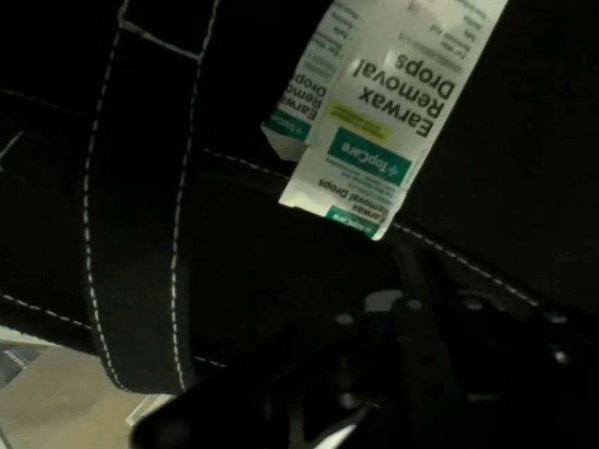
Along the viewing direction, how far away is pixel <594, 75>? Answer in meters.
About 0.160 meters.
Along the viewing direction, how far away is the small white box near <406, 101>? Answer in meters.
About 0.169 meters.
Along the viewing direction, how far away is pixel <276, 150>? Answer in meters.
About 0.181 meters.
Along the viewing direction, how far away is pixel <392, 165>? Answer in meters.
About 0.181 meters.
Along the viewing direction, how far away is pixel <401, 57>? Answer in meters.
About 0.163 meters.
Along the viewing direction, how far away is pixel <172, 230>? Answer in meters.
About 0.156 meters.
